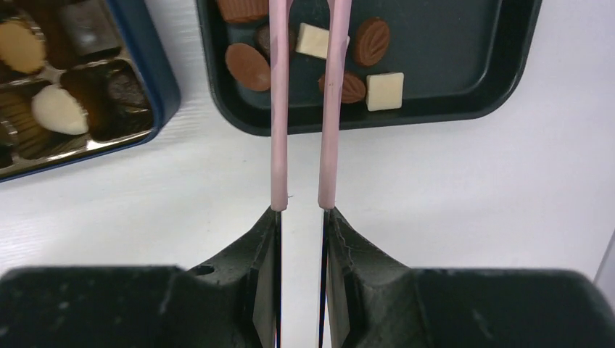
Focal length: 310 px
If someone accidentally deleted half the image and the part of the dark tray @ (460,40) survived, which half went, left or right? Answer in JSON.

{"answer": "left"}

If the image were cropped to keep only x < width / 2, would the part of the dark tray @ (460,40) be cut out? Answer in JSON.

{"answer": "yes"}

